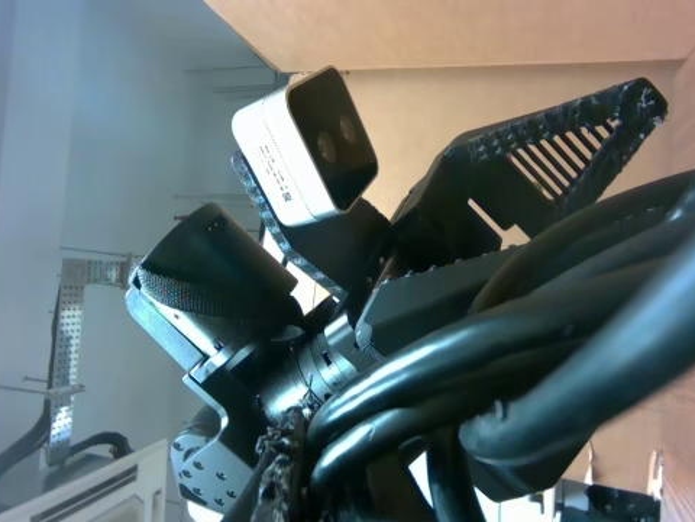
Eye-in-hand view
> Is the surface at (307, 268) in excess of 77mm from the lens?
Yep.
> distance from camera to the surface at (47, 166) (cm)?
210.3cm.
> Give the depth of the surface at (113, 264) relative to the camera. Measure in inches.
97.4in.
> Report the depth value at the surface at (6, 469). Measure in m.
1.980m.
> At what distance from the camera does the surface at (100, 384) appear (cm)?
239.4cm.
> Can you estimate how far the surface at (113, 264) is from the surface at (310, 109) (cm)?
263.3cm.
